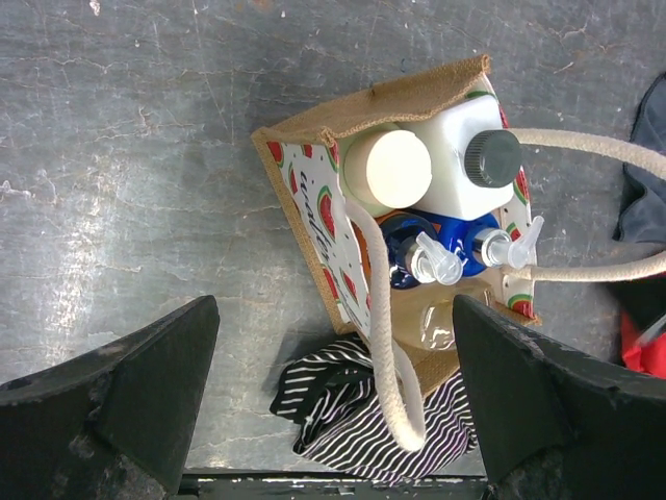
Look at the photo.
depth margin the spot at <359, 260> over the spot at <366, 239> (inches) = 1.9
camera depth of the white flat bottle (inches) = 9.8
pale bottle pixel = <429, 324>
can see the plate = false
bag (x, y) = <333, 314>
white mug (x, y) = no white mug in this image
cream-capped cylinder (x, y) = <387, 170>
